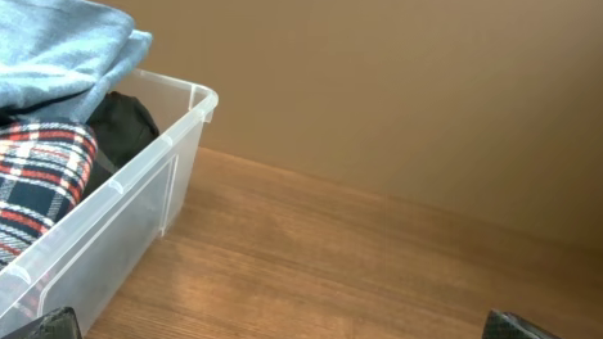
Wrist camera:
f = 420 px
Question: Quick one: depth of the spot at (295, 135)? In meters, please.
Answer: 0.608 m

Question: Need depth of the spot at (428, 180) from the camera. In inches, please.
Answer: 24.2 in

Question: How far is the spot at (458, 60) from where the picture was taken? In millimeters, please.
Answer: 543 mm

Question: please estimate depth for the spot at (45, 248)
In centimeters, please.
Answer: 17.7 cm

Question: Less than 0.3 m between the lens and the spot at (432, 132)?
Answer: no

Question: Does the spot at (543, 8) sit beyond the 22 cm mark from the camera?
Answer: yes

